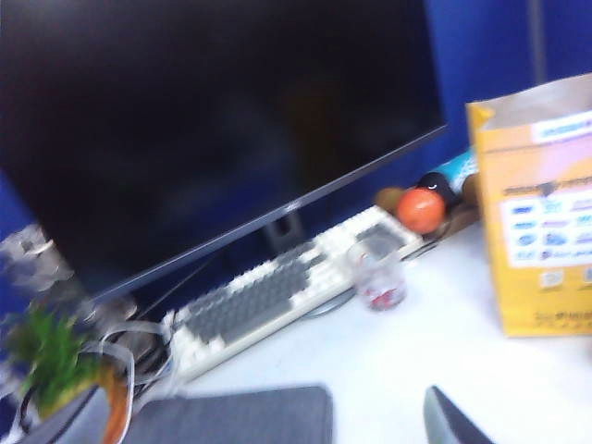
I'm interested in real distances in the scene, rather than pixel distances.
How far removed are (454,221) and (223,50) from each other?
1.557 ft

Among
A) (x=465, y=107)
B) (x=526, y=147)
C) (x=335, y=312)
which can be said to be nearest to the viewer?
(x=526, y=147)

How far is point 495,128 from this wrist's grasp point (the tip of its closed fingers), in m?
0.381

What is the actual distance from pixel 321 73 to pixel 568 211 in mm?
354

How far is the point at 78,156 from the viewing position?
49.4cm

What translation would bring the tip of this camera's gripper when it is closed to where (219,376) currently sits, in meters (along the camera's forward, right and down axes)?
(0.531, -0.116, 0.189)

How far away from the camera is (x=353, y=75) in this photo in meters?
0.612

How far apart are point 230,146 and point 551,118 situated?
14.71 inches

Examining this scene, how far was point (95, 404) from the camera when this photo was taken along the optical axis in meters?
0.089

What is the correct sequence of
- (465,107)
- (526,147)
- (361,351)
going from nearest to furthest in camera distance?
1. (526,147)
2. (361,351)
3. (465,107)

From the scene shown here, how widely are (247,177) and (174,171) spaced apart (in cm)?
10.0

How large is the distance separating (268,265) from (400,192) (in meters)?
0.278

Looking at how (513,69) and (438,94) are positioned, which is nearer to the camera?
(438,94)

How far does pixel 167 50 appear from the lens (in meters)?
0.495

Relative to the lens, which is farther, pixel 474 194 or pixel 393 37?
pixel 474 194

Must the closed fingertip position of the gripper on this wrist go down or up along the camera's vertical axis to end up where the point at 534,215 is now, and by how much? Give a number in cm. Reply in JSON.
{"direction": "up", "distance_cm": 4.6}

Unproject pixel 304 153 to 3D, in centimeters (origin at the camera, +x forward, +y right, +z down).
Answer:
(62.0, 0.1, -10.4)

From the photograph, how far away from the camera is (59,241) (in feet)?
1.701

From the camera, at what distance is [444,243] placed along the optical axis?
0.732 meters

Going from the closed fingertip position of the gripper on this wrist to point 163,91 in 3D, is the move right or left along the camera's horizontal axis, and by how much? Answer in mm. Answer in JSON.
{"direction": "left", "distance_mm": 160}

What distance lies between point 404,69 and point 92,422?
0.653 metres

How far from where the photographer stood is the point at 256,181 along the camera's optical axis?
0.603m

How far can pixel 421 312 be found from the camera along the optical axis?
0.610 m

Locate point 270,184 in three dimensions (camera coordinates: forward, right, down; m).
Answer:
(0.614, -0.049, -0.057)

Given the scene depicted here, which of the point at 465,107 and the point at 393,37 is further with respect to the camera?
the point at 465,107

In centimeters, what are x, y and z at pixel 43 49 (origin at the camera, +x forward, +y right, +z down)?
(44.4, -27.4, -18.3)

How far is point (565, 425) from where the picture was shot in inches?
16.39
